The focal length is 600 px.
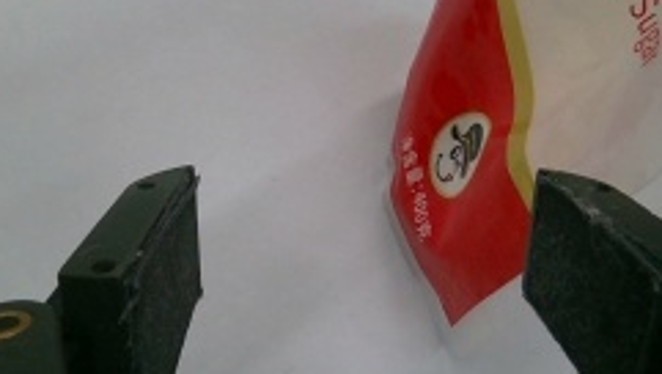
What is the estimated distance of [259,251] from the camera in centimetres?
16.4

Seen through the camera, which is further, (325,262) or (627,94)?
(325,262)

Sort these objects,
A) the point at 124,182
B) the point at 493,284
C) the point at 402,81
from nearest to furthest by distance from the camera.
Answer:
1. the point at 493,284
2. the point at 124,182
3. the point at 402,81

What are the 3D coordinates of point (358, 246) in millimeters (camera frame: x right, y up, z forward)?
(8, -17, 173)

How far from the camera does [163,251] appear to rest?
0.083 m

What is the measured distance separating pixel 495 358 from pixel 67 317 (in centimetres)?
13.0

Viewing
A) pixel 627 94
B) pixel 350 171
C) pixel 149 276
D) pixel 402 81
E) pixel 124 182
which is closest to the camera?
pixel 149 276

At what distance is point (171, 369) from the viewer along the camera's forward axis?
0.088 m

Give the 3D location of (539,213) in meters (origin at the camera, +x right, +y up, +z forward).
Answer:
(0.035, -0.004, 0.101)

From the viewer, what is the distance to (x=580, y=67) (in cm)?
12.9

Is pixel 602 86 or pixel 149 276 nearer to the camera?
pixel 149 276

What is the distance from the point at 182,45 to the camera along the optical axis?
0.190m

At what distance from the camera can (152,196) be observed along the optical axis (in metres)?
0.092

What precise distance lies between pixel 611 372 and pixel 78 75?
0.519 ft

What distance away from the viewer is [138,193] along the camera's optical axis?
93 millimetres

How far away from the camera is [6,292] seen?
0.461ft

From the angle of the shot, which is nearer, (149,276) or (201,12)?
(149,276)

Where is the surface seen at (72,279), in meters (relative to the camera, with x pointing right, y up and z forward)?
(-0.031, -0.011, 0.069)

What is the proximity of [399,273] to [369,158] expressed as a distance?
39mm

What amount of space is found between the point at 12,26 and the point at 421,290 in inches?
5.72

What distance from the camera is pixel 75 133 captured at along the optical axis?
16.6 centimetres

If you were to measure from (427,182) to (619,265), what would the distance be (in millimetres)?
86

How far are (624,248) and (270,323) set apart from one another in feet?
0.321
